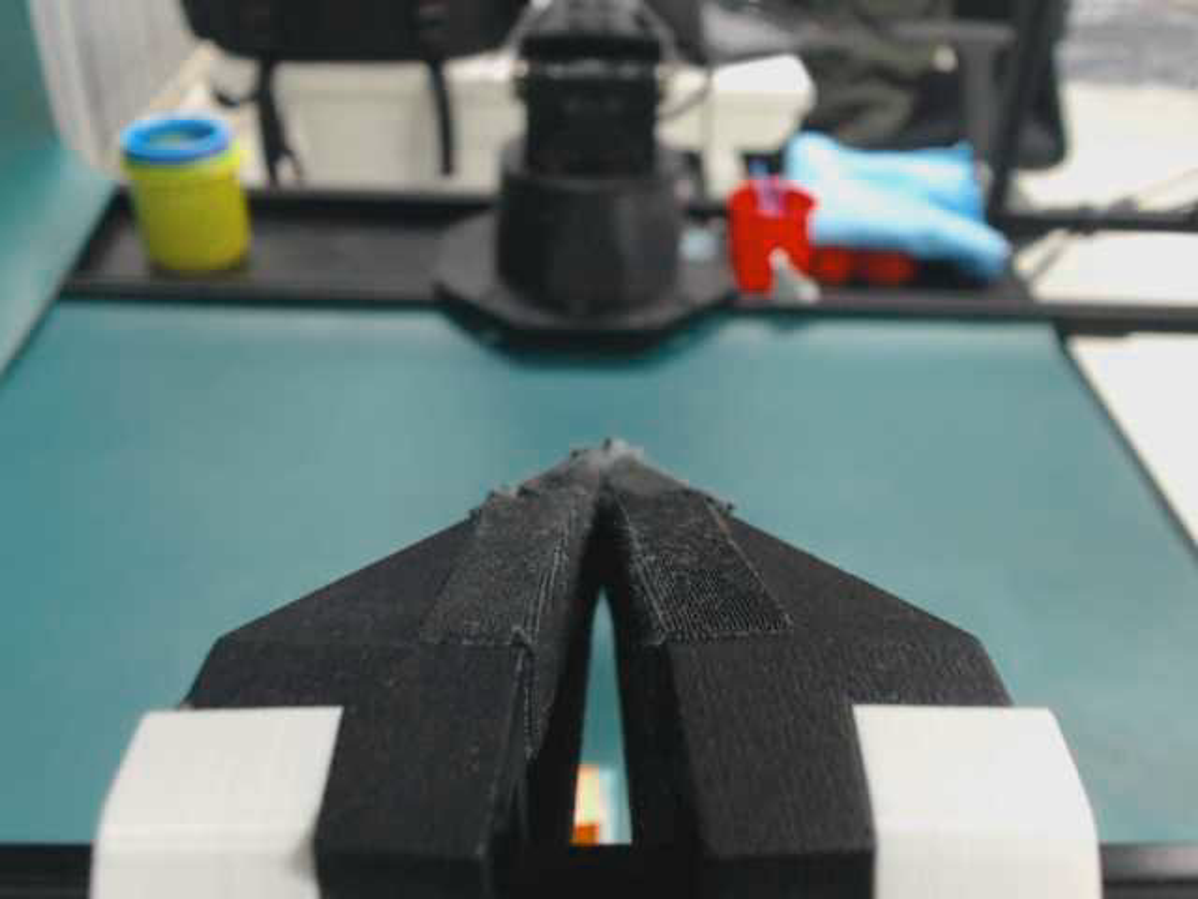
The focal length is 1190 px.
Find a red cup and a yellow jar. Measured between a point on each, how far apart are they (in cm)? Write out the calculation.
Red cup: pixel (768, 233), depth ~ 79.1 cm
Yellow jar: pixel (184, 193), depth ~ 74.7 cm
Gap in the image plane ~ 37.4 cm
Depth gap = 79.1 - 74.7 = 4.4 cm
Straight-line distance = sqrt(gap in the image plane**2 + depth gap**2) = sqrt(37.4**2 + 4.4**2) = 37.7 cm
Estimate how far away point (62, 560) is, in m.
0.536
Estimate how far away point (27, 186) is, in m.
0.748
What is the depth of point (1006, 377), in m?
0.725
